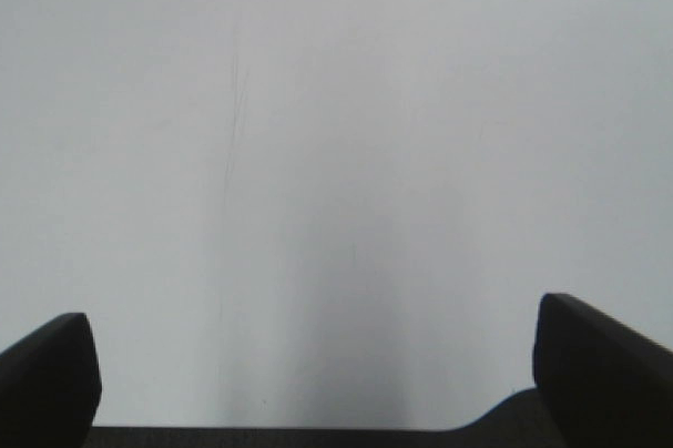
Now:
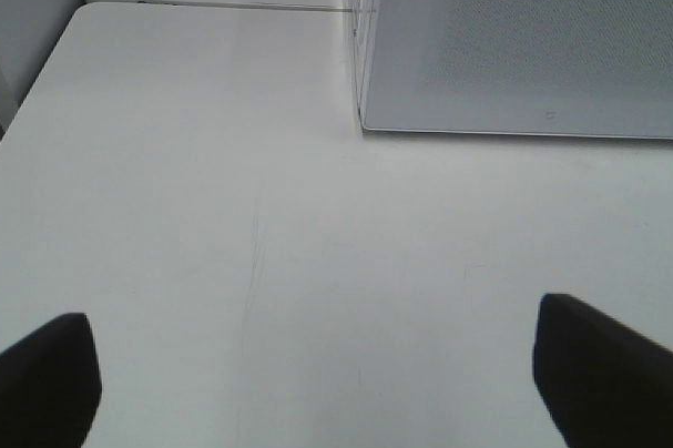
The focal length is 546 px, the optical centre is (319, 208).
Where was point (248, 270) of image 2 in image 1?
[226, 128]
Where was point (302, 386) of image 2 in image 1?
[288, 266]
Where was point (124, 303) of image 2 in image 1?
[82, 167]
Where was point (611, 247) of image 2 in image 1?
[649, 105]
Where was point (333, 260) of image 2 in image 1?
[325, 117]
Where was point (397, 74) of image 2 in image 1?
out of view
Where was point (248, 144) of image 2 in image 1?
out of view
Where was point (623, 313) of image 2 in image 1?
[650, 185]
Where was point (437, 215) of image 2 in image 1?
[451, 61]
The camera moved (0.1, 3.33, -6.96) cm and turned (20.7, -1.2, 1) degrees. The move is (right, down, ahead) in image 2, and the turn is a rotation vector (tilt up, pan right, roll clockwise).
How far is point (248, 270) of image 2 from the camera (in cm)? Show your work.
Match in image 1: (226, 128)
Lens distortion: small
Corrected for the turn = (226, 128) rotated by (-20.7, 1.2, -1) degrees = (237, 329)
Parallax in y = 329 − 270 = 59 px
Pixels from centre = 329 − 208 = 121 px
Depth = (focal length × move down − pixels from centre × move ahead) ÷ parallax = (546 × 3.33 − 121 × (-6.96)) ÷ 59 = (1818.18 − (-842.16)) ÷ 59 = 2660.34 ÷ 59 = 45.1 cm
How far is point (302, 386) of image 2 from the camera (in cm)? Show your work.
Match in image 1: (288, 266)
Lens distortion: small
Corrected for the turn = (288, 266) rotated by (-20.7, 1.2, -1) degrees = (300, 484)
Parallax in y = 484 − 386 = 98 px
Pixels from centre = 484 − 208 = 276 px
Depth = (focal length × move down − pixels from centre × move ahead) ÷ parallax = (546 × 3.33 − 276 × (-6.96)) ÷ 98 = (1818.18 − (-1920.96)) ÷ 98 = 3739.14 ÷ 98 = 38.2 cm
